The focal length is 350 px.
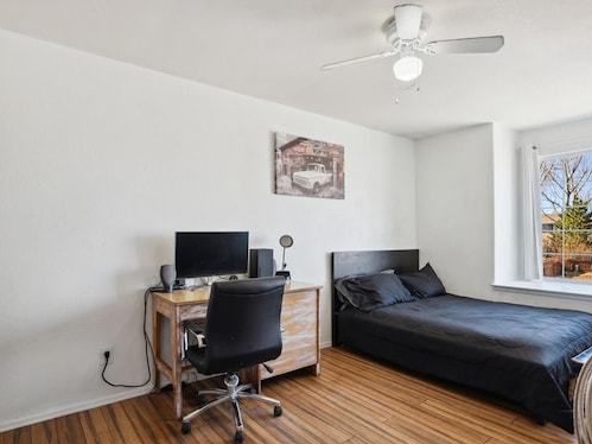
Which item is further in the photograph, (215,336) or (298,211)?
(298,211)

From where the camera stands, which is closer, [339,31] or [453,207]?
[339,31]

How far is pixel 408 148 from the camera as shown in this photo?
4678 mm

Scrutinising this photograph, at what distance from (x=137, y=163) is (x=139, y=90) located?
0.56 m

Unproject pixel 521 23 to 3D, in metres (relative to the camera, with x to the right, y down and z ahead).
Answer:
(1.34, -1.17, 2.03)

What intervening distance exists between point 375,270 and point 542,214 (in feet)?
6.91

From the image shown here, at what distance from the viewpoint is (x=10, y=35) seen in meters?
2.36

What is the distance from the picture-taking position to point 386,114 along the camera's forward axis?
3.70 m

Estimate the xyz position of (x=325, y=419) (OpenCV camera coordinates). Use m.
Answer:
(0.20, 1.32, 2.27)

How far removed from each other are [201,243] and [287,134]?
143 centimetres

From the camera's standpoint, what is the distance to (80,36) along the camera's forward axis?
2385mm

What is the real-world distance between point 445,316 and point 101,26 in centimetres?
338

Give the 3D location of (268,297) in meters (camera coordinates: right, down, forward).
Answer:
(-0.17, 0.48, 2.20)

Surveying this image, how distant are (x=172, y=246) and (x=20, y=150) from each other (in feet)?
3.72

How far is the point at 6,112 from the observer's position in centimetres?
233

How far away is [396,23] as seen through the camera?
77.3 inches

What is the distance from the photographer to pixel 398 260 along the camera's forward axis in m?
4.36

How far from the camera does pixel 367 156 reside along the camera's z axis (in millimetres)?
4208

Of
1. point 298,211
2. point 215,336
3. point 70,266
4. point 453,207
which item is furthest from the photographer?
point 453,207

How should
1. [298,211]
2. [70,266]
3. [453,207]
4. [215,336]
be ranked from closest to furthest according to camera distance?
1. [215,336]
2. [70,266]
3. [298,211]
4. [453,207]

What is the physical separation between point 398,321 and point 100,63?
315cm

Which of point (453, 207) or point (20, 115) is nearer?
point (20, 115)

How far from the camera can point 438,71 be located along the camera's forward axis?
2.67m
